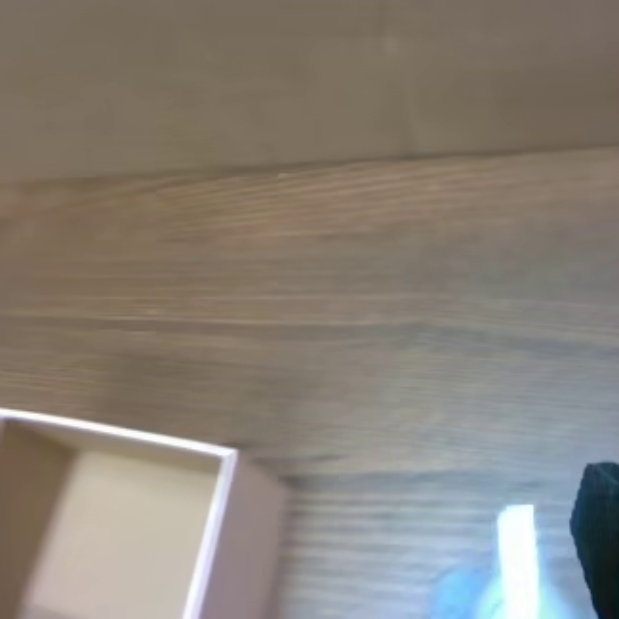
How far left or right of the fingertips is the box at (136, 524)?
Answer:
Left: 10.0 cm
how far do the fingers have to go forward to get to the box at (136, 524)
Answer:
Around 25.7 cm
